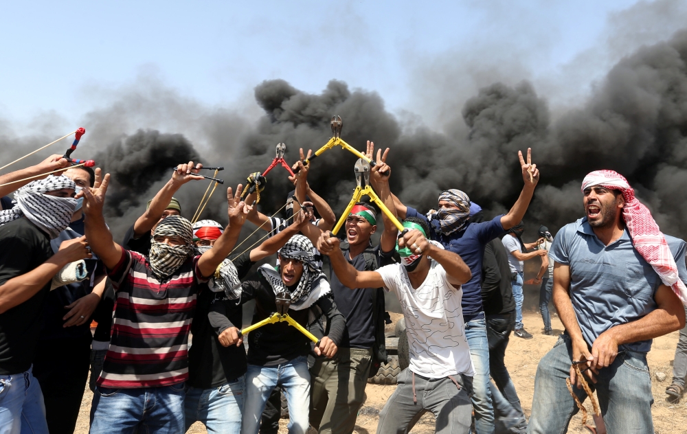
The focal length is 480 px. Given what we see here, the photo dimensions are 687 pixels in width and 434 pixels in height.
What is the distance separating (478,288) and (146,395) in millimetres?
2696

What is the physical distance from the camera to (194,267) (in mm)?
2945

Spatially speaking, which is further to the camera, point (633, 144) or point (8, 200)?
point (633, 144)

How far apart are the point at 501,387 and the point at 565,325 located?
1833 mm

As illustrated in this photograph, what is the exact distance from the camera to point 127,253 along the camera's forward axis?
2.77m

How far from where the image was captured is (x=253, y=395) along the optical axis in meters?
3.45

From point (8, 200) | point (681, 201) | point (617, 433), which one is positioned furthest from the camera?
point (681, 201)

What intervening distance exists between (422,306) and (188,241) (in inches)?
60.6

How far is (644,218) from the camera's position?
2967 millimetres

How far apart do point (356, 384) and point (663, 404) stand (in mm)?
4322

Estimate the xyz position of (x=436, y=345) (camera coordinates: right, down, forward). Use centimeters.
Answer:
(61, 84, 316)

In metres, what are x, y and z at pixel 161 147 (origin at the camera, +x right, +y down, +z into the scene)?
(-5.42, -2.07, 14.40)

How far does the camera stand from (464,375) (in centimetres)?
317

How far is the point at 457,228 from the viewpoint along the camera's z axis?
13.8ft

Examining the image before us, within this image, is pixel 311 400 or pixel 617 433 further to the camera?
pixel 311 400

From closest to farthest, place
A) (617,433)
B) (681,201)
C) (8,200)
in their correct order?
(617,433) < (8,200) < (681,201)

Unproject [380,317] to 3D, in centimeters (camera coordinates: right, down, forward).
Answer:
(32, 85, 410)

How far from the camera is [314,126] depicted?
15.9 meters

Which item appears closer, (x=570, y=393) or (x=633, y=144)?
(x=570, y=393)

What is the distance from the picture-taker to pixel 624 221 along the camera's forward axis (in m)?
3.09

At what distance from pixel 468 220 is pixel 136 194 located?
12370mm

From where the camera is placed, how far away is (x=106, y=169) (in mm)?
14500

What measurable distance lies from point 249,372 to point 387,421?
1.05 meters
